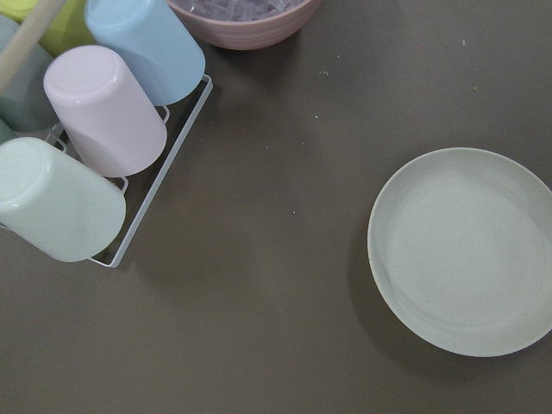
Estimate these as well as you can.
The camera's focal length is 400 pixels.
Prompt: What depth does the camera see the surface at (250, 228) at? Answer in a sentence.
Response: From where the picture was taken, the surface at (250, 228) is about 40.7 centimetres away.

Prompt: How far is the surface at (467, 221) from where the picture was taken? Answer in a sentence.
Response: The surface at (467, 221) lies at roughly 40.6 centimetres from the camera.

Prompt: Camera-to-surface at (342, 159) range? Answer in a sentence.
Response: The z-distance from the camera to the surface at (342, 159) is 42.5 centimetres.

Prompt: Depth-wise, the surface at (253, 173) or the surface at (86, 125): which comes first? Answer in a sentence.
Response: In the depth comparison of the surface at (253, 173) and the surface at (86, 125), the closer one is the surface at (86, 125).

Prompt: Work out how far the surface at (446, 79) is from the camera's viewpoint. Answer in a sentence.
Response: From the look of it, the surface at (446, 79) is 44.6 centimetres from the camera.

Prompt: camera to the surface at (310, 195) distance pls
Answer in a sentence.
Response: Relative to the camera, the surface at (310, 195) sits at a depth of 41.6 centimetres.

